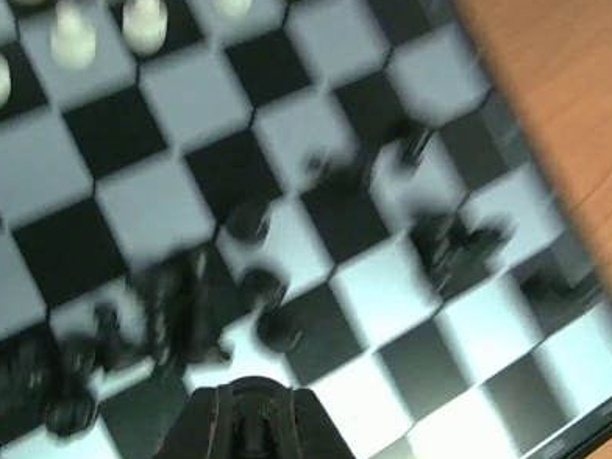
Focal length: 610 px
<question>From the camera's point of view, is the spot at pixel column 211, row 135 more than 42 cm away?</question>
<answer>No</answer>
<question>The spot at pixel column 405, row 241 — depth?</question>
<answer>~23.6 cm</answer>
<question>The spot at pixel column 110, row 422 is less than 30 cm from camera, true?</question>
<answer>Yes</answer>
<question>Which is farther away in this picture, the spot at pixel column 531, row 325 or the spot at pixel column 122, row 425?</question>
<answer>The spot at pixel column 531, row 325</answer>
